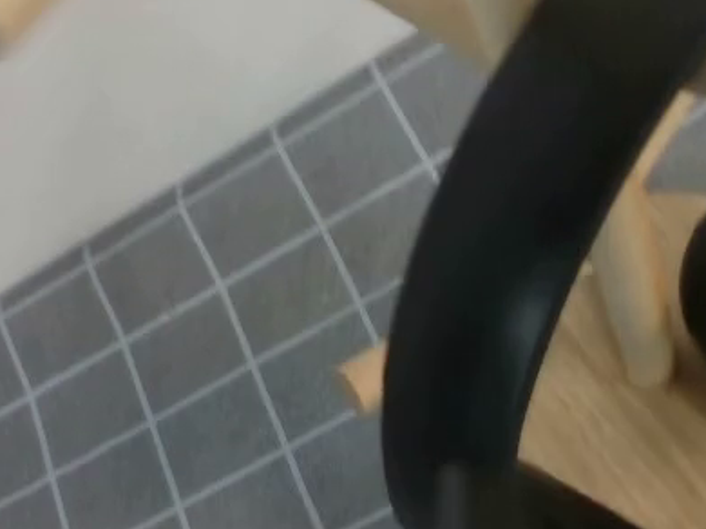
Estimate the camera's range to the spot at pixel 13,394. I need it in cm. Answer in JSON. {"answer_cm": 46.6}
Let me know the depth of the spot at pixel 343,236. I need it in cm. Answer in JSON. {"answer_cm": 44.0}
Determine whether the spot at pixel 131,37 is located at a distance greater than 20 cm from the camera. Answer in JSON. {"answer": true}
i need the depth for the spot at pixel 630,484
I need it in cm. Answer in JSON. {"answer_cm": 34.2}
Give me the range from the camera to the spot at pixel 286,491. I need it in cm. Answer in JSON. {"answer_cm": 40.2}
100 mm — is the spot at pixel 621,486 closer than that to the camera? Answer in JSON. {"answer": false}
